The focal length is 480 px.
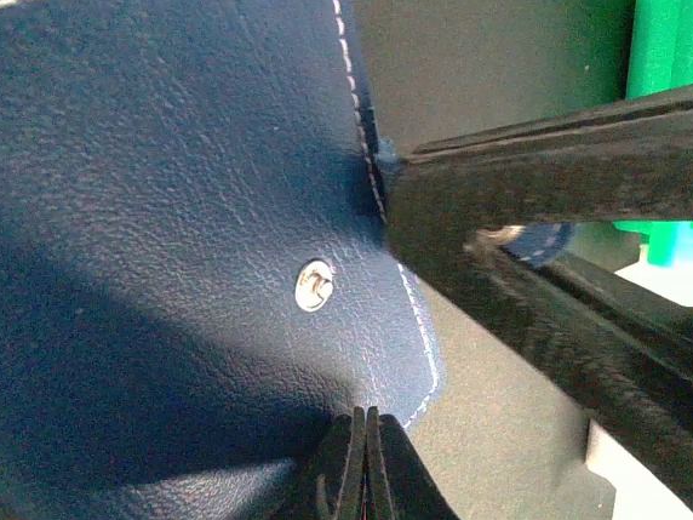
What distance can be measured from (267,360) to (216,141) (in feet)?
0.120

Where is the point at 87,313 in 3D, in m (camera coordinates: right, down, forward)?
(-0.034, 0.007, 0.062)

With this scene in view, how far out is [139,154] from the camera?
0.215 ft

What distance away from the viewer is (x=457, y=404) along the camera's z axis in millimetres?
148

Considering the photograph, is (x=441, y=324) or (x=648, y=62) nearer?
(x=441, y=324)

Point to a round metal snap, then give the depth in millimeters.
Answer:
[315, 284], 87 millimeters

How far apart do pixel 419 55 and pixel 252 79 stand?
0.183ft

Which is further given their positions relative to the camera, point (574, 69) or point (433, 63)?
point (574, 69)

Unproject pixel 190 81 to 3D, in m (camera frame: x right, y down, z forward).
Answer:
(-0.022, -0.025, 0.069)

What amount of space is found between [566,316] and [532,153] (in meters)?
0.025

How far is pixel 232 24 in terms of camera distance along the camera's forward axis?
0.237 feet

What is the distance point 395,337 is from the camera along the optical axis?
0.351ft

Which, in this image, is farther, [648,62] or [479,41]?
[648,62]

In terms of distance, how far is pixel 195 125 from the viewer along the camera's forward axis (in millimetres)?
70

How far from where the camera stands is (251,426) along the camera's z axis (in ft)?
0.266

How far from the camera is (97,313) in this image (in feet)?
0.207

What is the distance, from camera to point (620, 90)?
0.635 feet

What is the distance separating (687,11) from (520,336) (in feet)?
0.515
